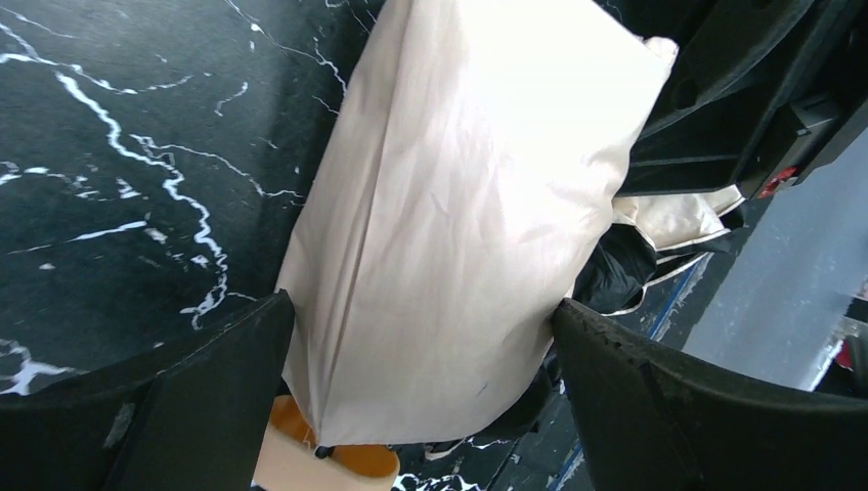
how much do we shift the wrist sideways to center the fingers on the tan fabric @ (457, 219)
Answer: right: 1.0 cm
